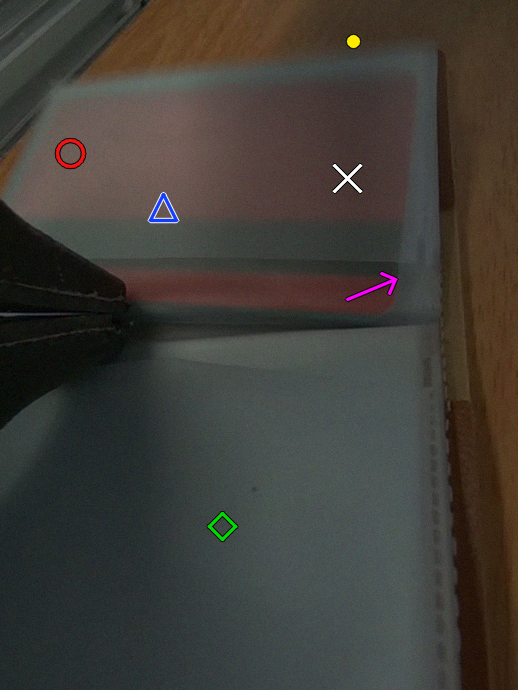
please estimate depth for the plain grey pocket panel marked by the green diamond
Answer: about 6.6 cm
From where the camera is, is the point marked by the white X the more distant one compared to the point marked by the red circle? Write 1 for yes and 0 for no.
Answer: 0
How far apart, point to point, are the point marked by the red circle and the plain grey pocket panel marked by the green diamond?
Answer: about 9.0 cm
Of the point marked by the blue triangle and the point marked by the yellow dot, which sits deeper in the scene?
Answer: the point marked by the yellow dot
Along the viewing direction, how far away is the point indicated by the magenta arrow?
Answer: about 8.0 cm
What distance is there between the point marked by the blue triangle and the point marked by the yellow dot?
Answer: about 9.2 cm
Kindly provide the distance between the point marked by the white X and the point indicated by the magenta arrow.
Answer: about 2.4 cm
